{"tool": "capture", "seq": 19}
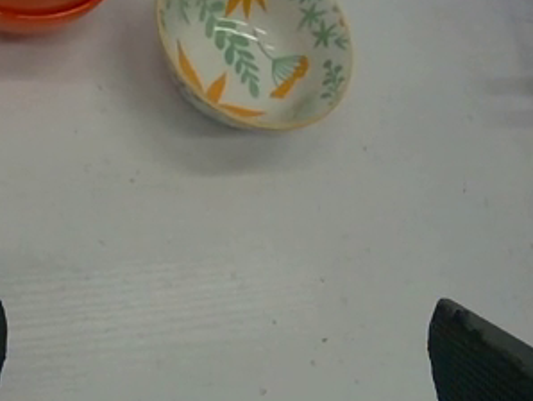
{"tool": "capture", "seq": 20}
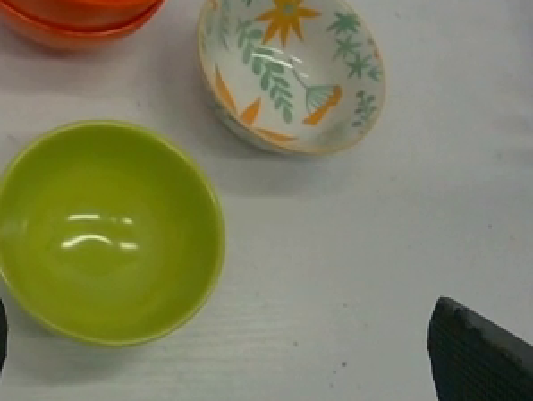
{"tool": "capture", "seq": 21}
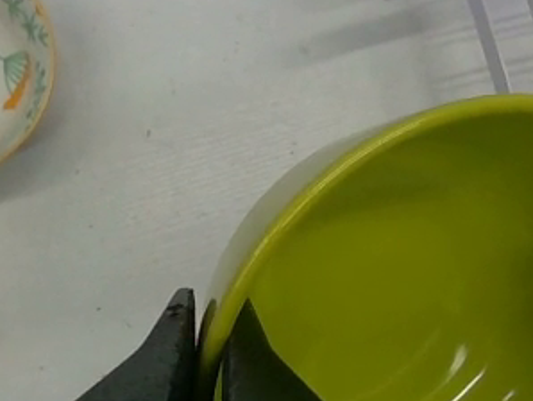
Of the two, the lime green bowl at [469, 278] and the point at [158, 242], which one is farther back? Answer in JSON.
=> {"answer": "point at [158, 242]"}
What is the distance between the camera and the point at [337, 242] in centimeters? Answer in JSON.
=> {"answer_cm": 17.4}
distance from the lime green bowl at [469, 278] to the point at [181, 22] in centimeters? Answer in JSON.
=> {"answer_cm": 26.7}
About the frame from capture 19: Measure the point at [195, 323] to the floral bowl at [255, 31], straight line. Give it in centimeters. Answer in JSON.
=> {"answer_cm": 18.9}
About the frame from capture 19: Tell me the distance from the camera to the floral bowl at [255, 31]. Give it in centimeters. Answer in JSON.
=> {"answer_cm": 44.7}
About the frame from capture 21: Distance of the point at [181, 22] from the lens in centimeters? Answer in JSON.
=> {"answer_cm": 39.9}
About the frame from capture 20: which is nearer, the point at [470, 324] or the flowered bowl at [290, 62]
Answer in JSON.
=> {"answer": "point at [470, 324]"}
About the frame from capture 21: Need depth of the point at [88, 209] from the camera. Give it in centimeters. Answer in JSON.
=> {"answer_cm": 37.7}
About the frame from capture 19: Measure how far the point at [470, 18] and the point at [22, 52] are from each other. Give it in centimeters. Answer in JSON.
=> {"answer_cm": 34.5}
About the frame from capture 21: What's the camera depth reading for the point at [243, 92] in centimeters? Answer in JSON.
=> {"answer_cm": 39.9}
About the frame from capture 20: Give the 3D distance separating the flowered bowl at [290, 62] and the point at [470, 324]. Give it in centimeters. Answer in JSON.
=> {"answer_cm": 35.5}
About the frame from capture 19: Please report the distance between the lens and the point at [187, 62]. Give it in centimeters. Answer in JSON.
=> {"answer_cm": 42.0}
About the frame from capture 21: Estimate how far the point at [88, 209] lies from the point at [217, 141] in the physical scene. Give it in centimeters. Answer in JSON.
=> {"answer_cm": 8.0}
